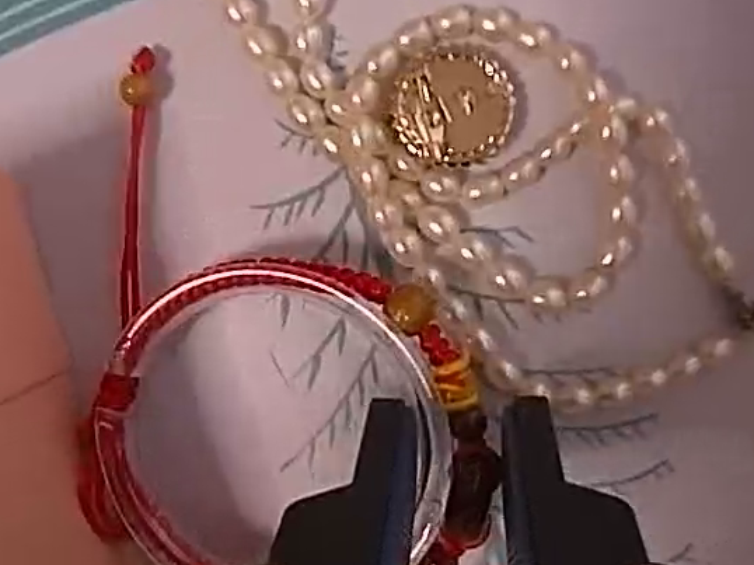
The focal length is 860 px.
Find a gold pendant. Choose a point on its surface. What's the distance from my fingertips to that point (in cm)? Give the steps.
Where the fingertips would meet: pixel (460, 412), depth ≈ 13.1 cm
Gold pendant: pixel (456, 100), depth ≈ 15.9 cm
Ahead = object depth - fingertip depth = 15.9 - 13.1 = 2.8 cm
Right of the fingertips ≈ -0.1 cm
Down from the fingertips ≈ -5.1 cm
Straight-line distance = sqrt(ahead^2 + right^2 + down^2) = sqrt(2.8^2 + (-0.1)^2 + (-5.1)^2) = 5.8 cm
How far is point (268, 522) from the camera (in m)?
0.159
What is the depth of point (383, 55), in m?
0.159
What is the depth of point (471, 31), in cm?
16.0
